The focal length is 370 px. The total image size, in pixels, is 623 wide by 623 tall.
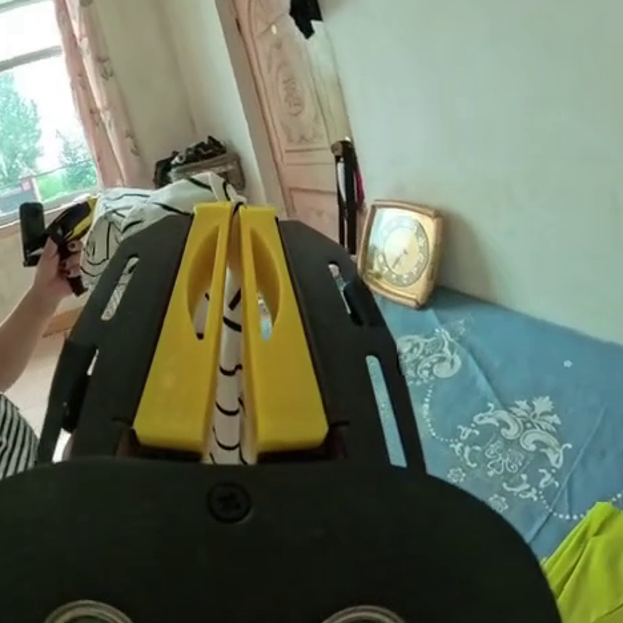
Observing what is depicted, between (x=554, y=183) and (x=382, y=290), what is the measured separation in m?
0.799

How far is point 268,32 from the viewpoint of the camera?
6.104ft

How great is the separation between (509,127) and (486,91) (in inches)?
5.18

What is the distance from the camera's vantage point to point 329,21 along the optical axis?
1328 mm

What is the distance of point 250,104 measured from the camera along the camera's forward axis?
2376 millimetres

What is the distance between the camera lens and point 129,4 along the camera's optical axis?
2550 millimetres

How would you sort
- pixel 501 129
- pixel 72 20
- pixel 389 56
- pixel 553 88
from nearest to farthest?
pixel 553 88 → pixel 501 129 → pixel 389 56 → pixel 72 20

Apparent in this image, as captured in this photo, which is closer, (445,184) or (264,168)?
(445,184)

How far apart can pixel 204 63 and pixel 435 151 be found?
243.1 cm

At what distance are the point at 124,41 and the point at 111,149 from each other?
3.787 feet

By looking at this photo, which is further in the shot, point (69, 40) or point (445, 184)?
point (69, 40)

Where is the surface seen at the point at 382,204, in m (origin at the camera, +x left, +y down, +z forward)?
(-0.317, -0.446, 1.568)

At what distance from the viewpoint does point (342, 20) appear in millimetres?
1267

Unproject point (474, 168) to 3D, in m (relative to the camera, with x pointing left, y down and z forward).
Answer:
(-0.574, -0.449, 1.169)

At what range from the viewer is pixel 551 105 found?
33.20 inches

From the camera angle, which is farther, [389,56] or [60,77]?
[60,77]

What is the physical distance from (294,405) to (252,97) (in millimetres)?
2781

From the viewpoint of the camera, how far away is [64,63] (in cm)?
264.9

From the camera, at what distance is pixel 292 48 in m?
1.744

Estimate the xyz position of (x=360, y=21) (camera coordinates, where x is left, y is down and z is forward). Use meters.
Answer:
(-0.254, -1.127, 1.208)

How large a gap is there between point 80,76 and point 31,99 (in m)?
0.668

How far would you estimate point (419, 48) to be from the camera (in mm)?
1078

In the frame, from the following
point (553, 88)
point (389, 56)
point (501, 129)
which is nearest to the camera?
point (553, 88)
